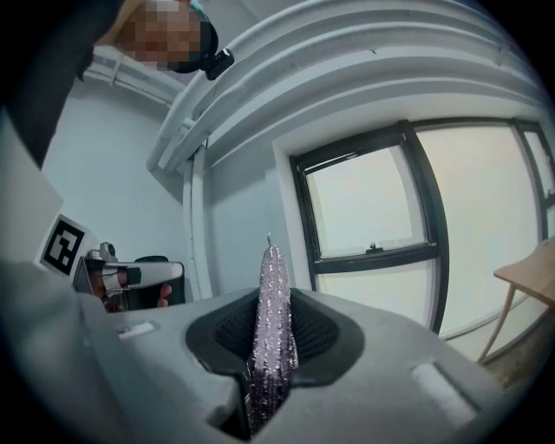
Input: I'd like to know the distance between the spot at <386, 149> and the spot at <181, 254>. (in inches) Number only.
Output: 78.2
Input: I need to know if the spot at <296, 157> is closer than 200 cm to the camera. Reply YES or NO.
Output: YES
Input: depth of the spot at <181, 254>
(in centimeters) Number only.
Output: 108.9
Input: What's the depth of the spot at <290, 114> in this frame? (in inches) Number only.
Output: 29.4
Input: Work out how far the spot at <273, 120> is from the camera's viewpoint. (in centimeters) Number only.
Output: 81.1
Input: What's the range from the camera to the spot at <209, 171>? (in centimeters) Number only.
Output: 119.6
